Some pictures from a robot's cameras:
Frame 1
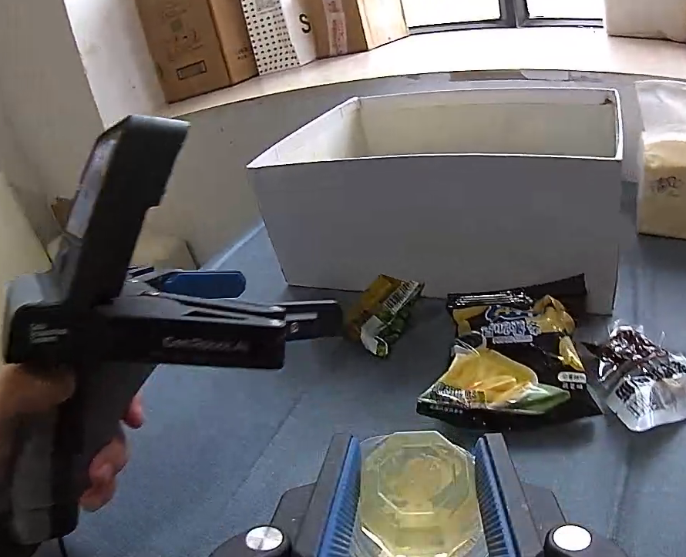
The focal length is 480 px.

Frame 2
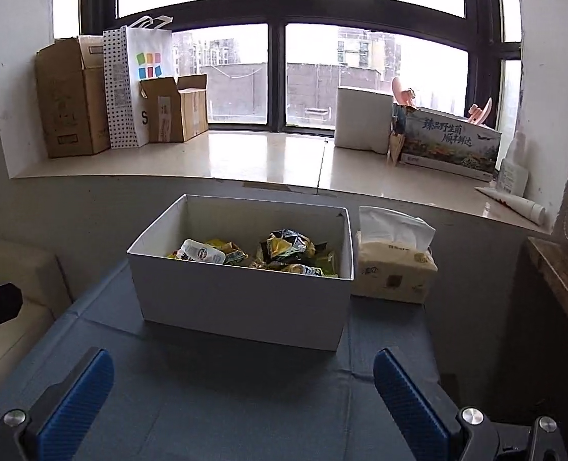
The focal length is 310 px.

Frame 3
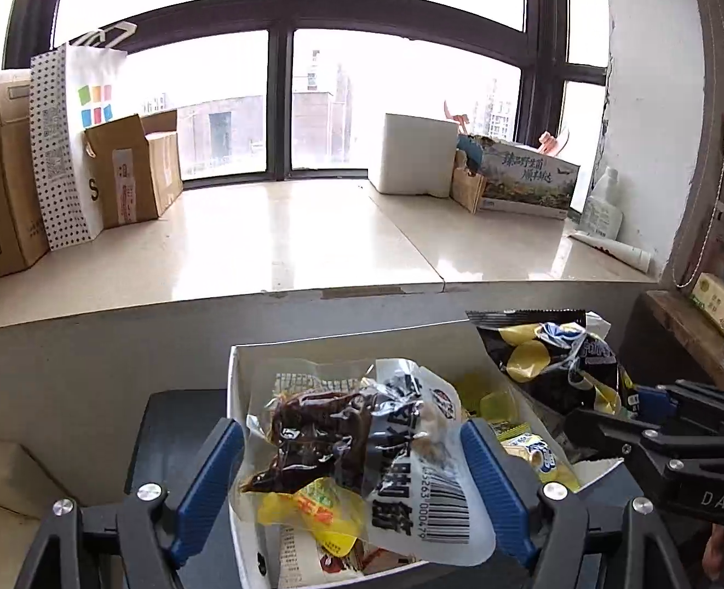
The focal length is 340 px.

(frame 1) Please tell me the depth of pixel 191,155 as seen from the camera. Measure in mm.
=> 828
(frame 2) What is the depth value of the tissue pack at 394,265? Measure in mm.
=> 468
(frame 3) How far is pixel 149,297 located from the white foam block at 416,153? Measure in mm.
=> 577
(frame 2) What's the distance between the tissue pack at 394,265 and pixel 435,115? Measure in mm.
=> 517
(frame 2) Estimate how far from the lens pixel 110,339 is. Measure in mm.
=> 379
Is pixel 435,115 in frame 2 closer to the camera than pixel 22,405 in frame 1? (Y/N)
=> N.
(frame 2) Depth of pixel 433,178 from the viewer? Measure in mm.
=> 732
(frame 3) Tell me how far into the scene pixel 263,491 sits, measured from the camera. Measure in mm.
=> 96
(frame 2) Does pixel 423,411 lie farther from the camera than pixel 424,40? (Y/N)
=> N.
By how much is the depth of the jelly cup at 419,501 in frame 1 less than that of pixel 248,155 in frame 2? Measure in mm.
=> 658
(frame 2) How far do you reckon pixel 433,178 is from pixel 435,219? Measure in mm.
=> 225
